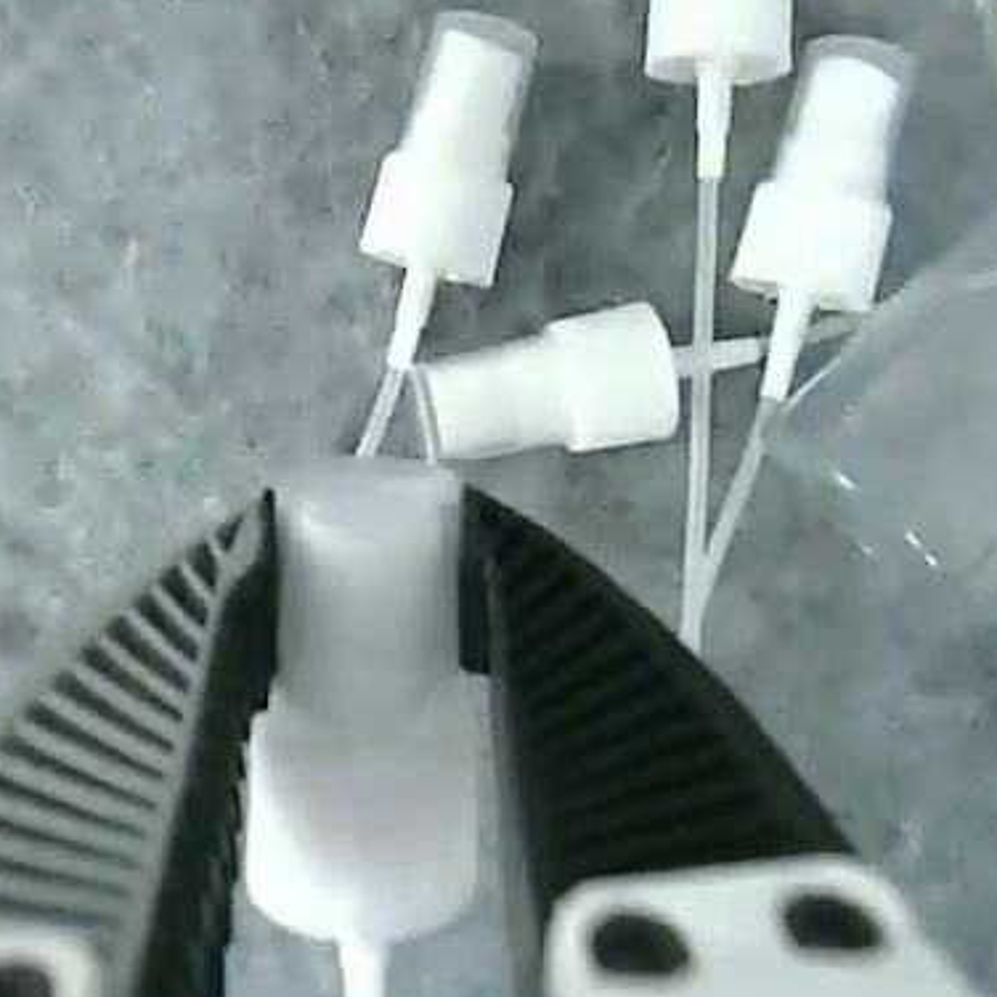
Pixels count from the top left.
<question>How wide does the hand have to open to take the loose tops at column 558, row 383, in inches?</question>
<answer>0.7</answer>
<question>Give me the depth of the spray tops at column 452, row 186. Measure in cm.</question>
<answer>18.3</answer>
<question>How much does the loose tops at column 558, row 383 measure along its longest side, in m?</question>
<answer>0.038</answer>
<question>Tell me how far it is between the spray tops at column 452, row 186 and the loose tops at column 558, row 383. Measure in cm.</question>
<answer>3.4</answer>
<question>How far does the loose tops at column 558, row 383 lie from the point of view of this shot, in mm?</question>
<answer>182</answer>
